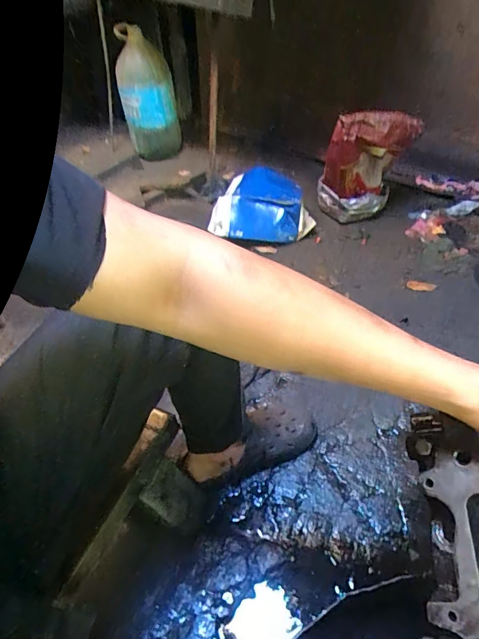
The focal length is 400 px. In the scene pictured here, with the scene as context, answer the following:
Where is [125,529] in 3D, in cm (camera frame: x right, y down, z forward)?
(-20.0, 37.0, 70.8)

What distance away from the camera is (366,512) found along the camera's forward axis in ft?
2.382

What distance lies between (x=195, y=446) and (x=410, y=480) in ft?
1.344

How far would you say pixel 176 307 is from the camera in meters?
0.285

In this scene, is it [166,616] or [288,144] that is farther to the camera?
[288,144]

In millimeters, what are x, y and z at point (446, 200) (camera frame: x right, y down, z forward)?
(681, -392, 1324)

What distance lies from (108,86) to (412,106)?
1214 mm

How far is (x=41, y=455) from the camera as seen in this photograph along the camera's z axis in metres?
0.444

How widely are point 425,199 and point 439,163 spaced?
183 mm

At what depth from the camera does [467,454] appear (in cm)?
34.0

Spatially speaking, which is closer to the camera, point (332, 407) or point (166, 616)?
point (166, 616)

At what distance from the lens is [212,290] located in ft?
0.911

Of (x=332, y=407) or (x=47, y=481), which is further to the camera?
(x=332, y=407)

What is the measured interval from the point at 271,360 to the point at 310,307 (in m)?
0.050

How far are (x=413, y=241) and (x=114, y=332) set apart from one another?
1057 millimetres

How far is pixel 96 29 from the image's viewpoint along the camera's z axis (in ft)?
5.324

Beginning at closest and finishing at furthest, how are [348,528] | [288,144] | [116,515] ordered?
[116,515] → [348,528] → [288,144]

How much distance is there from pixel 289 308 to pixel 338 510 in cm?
58.7

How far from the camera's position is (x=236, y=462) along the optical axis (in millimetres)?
730

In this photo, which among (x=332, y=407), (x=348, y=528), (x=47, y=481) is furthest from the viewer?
(x=332, y=407)

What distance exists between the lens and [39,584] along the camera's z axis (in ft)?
1.381

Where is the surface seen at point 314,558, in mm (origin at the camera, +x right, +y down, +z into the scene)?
(128, 405, 684)
